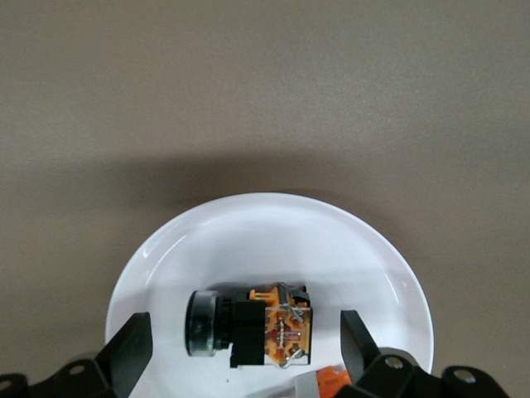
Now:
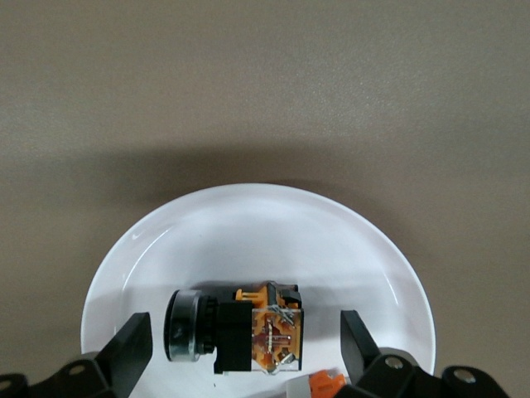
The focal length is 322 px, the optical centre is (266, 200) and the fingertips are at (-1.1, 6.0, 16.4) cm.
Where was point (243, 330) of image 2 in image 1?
[256, 327]
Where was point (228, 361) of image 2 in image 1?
[242, 356]
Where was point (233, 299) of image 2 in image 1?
[247, 299]
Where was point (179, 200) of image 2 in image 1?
[196, 209]
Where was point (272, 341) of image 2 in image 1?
[284, 337]
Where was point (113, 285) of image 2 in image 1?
[136, 287]
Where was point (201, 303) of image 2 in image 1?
[218, 302]
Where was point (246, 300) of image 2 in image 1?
[259, 300]
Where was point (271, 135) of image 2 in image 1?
[282, 148]
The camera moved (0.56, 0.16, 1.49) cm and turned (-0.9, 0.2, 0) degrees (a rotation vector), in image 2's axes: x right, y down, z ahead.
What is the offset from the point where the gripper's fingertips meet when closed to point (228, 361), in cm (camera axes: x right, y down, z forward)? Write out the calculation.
In image 1: (242, 356)
Lens distortion: small, but the shift is too small to rely on once the turn is undone
Depth ~ 15.4 cm
Right of the camera = (x - centre x) * depth / focal length = (228 - 266) * 15.4 / 322 = -1.8 cm
Down from the camera = (y - centre y) * depth / focal length = (361 - 200) * 15.4 / 322 = 7.7 cm
Offset = (right, down, depth) - fingertips = (-1.8, 7.7, 15.4) - (-1.1, 6.0, 16.4) = (-0.7, 1.7, -1.0) cm
Is that point where the fingertips would close? maybe
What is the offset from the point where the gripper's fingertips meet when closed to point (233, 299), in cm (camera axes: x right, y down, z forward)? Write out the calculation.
In image 1: (247, 299)
Lens distortion: small
Corrected for the turn = (247, 299) rotated by (0.9, -0.2, 0) degrees = (246, 294)
Disparity in x = 246 - 233 = 13 px
Pixels from centre = 246 - 266 = -20 px
Depth = (focal length * move right - pixels from centre * move ahead) / disparity = (322 * 0.56 - (-20) * 1.49) / 13 = (180.32 - (-29.8)) / 13 = 210.12 / 13 = 16.2 cm
Right of the camera = (x - centre x) * depth / focal length = (233 - 266) * 16.2 / 322 = -1.7 cm
Down from the camera = (y - centre y) * depth / focal length = (299 - 200) * 16.2 / 322 = 5.0 cm
Offset = (right, down, depth) - fingertips = (-1.7, 5.0, 16.2) - (-1.1, 6.0, 16.4) = (-0.6, -1.0, -0.2) cm
Is that point where the fingertips would close? yes
